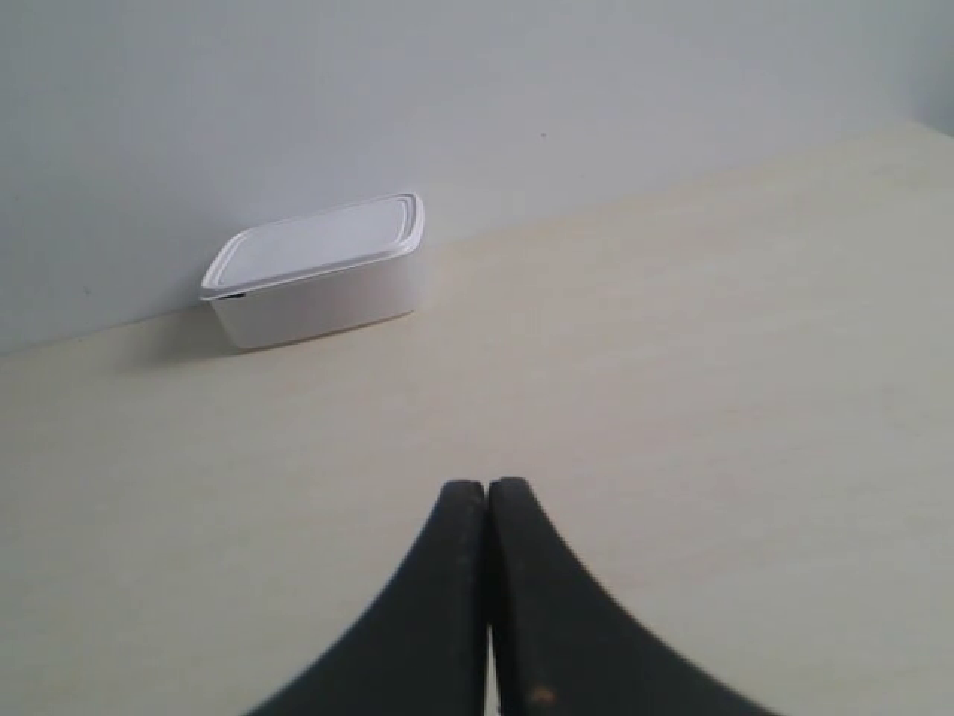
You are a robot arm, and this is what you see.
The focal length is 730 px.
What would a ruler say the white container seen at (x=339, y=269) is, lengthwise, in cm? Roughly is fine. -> 18 centimeters
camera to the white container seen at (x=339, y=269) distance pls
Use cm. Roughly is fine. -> 58 centimeters
